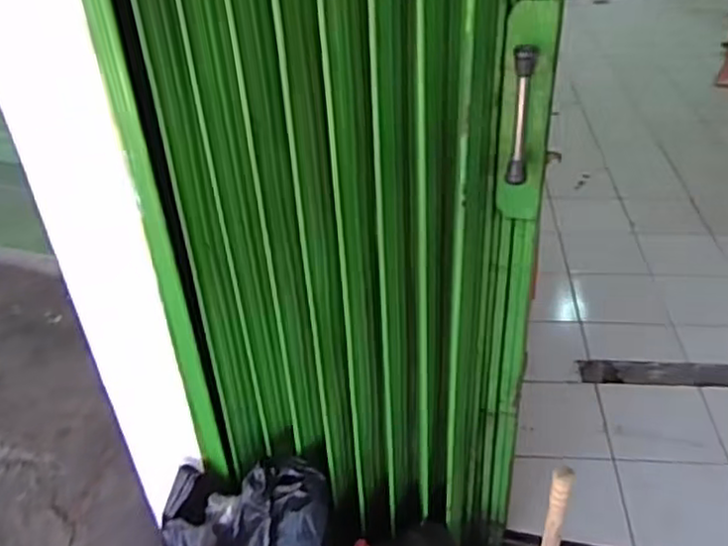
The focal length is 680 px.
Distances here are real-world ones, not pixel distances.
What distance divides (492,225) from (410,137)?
0.204 metres

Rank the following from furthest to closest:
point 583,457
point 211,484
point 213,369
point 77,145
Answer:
1. point 583,457
2. point 211,484
3. point 213,369
4. point 77,145

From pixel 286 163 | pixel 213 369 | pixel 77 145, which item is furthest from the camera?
pixel 213 369

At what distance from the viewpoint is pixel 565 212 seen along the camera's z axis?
2851 millimetres

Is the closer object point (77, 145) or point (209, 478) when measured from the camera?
point (77, 145)

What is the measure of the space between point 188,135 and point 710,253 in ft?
7.087

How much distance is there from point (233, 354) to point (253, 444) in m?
0.242

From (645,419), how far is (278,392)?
1.062 metres

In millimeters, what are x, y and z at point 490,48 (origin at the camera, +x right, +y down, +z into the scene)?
(177, -312, 961)

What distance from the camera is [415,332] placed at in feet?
4.050

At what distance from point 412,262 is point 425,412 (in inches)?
13.05

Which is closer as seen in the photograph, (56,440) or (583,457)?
(583,457)

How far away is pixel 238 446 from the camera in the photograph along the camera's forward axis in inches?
57.20

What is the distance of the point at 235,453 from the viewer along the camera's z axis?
1.459 metres

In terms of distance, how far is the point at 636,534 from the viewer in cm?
154.5

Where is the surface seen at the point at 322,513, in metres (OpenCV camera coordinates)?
(-0.085, 0.491, 1.378)

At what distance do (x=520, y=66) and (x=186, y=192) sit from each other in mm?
556

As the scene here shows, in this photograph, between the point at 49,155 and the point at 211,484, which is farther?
the point at 211,484

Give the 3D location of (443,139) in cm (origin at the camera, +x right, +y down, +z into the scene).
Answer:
(12.2, -20.4, 105.6)

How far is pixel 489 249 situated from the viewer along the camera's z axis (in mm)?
1147

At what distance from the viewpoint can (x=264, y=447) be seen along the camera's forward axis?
1453mm

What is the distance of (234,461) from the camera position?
1.468 meters

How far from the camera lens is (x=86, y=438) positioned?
2011mm
